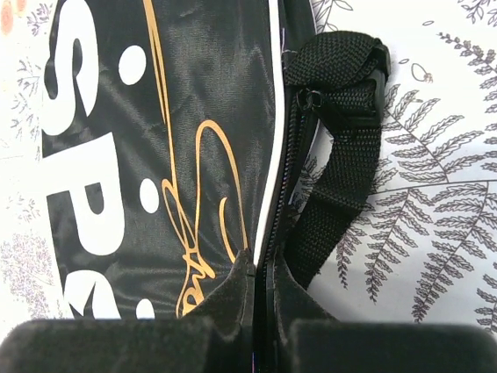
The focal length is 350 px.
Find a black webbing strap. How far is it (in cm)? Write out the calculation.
Position in the image: (339, 70)
Edge pixels: (336, 246), (338, 32)
Apparent size = sqrt((338 - 336)**2 + (246 - 32)**2) = 214 px
True size ~ 8.0 cm
Depth = focal length * true size / apparent size = 350 * 8.0 / 214 = 13.1 cm
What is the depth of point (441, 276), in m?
0.119
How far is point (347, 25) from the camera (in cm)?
13.2
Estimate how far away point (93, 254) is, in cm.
25.4
